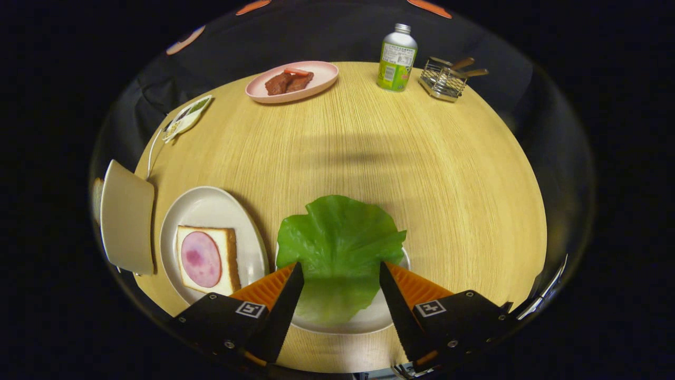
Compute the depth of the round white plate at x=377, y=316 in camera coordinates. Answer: The round white plate at x=377, y=316 has a depth from the camera of 14.2 cm.
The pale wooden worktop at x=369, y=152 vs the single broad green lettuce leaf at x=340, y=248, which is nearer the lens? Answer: The nearer to the camera, of the pale wooden worktop at x=369, y=152 and the single broad green lettuce leaf at x=340, y=248, is the single broad green lettuce leaf.
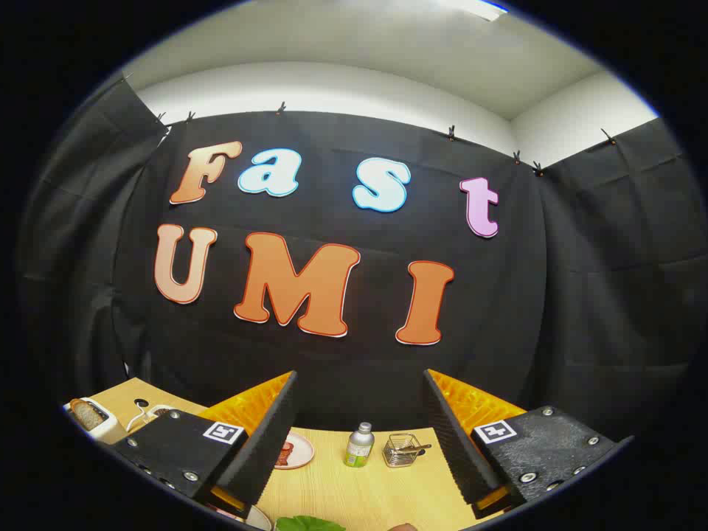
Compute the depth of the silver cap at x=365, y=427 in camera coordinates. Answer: The silver cap at x=365, y=427 has a depth from the camera of 41.7 cm.
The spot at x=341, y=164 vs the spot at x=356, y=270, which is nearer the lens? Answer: The nearer to the camera, of the spot at x=341, y=164 and the spot at x=356, y=270, is the spot at x=356, y=270.
